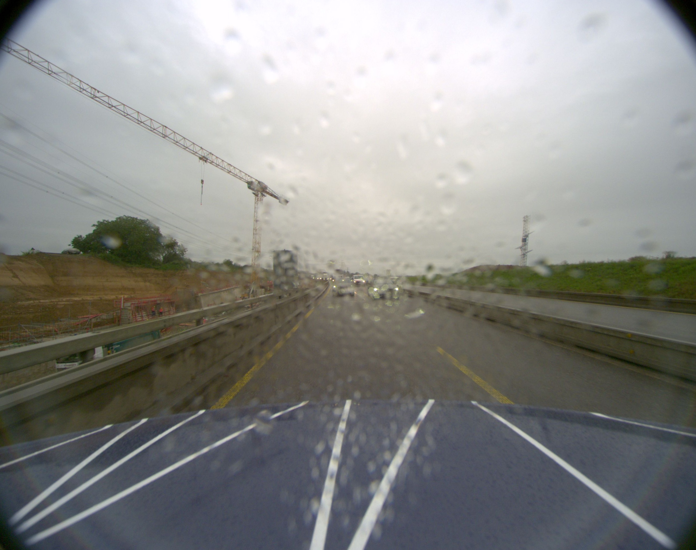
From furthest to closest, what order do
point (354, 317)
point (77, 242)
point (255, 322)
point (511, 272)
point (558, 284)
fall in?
1. point (77, 242)
2. point (511, 272)
3. point (558, 284)
4. point (354, 317)
5. point (255, 322)

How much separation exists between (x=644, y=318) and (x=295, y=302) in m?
12.4

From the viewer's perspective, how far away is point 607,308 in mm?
10672

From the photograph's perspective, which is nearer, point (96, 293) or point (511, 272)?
point (511, 272)

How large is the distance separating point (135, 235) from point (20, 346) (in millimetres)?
52885

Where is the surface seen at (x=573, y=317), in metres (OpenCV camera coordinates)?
(7.94, 1.41, 8.65)

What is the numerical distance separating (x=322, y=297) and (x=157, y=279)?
70540 mm

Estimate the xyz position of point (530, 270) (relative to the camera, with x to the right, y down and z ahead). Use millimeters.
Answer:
(20864, -801, 28183)

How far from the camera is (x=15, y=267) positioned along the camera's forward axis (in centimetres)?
4631

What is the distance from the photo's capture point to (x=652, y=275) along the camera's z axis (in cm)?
1620

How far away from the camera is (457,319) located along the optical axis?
8.90 m

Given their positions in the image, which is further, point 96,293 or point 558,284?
point 96,293

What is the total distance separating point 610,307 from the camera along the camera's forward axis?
1083cm

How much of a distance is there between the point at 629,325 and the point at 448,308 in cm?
540

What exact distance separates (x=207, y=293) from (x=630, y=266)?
74.3m

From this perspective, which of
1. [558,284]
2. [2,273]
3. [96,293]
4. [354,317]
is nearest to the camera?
[354,317]

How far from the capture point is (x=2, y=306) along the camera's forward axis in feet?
129

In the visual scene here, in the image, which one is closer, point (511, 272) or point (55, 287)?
point (511, 272)

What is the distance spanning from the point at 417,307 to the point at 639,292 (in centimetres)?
1496

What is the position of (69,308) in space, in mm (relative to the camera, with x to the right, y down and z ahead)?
(-49792, 5468, 43528)

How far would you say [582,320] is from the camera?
8.07m

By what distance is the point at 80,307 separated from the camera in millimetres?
45027

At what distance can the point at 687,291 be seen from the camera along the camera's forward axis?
13.2 meters
